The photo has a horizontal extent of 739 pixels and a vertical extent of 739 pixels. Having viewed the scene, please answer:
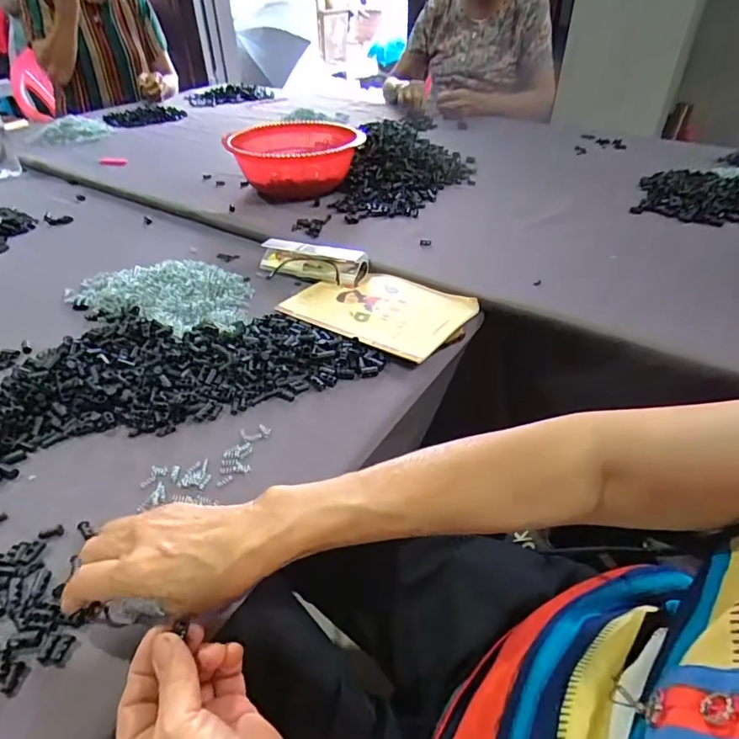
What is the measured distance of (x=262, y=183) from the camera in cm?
87.1

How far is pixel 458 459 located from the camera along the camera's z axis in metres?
0.320

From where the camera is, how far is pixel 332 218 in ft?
2.686

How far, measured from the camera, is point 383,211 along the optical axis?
0.831 metres

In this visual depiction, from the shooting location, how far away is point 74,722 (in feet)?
0.961

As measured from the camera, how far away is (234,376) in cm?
51.3

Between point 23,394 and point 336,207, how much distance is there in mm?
552

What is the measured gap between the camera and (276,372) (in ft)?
1.704

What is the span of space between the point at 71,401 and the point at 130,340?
0.098 m

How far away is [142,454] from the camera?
1.472 ft

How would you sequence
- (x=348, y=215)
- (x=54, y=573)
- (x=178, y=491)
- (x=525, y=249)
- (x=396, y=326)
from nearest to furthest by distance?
(x=54, y=573)
(x=178, y=491)
(x=396, y=326)
(x=348, y=215)
(x=525, y=249)

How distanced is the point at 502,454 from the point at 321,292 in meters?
0.397

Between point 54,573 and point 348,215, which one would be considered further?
point 348,215

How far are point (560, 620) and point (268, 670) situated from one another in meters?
0.213

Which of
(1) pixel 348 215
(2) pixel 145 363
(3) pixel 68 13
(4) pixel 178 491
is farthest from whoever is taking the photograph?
(3) pixel 68 13

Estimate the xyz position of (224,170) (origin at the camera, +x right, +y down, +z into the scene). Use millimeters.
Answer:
(-297, -407, 1019)

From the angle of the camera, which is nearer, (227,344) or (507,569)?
(507,569)

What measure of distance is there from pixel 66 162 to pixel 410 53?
1.012 m

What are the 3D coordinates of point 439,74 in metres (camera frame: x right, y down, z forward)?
(0.215, -0.904, 1.528)

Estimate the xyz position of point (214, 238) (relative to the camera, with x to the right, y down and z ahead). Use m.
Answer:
(-0.257, -0.216, 0.824)

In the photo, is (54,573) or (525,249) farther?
(525,249)

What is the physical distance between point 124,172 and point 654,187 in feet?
3.511

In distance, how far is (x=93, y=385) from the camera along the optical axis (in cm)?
49.6
